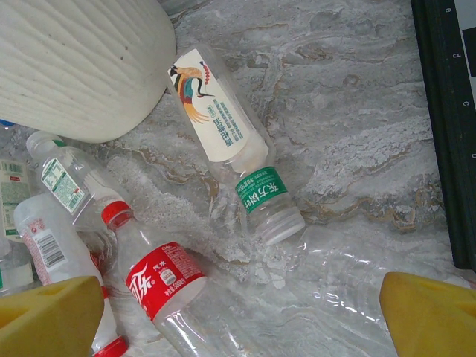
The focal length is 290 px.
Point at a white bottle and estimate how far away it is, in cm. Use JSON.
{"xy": [239, 150], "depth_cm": 24.5}
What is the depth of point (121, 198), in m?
0.33
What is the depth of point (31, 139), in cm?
37.1
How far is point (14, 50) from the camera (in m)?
0.22
